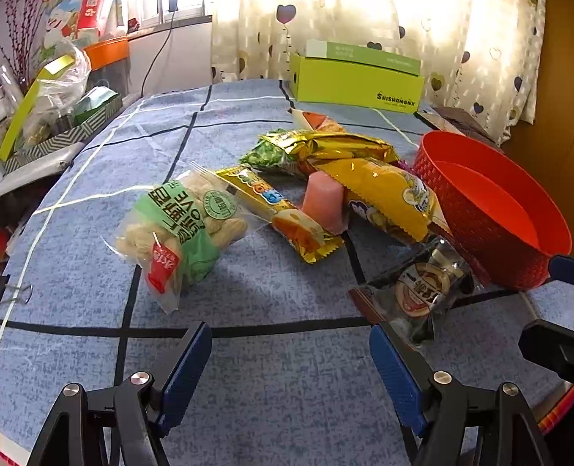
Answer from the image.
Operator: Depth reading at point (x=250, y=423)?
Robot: ~106 millimetres
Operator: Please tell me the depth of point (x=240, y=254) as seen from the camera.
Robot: ~187 millimetres
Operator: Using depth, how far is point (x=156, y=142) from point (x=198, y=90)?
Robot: ~264 millimetres
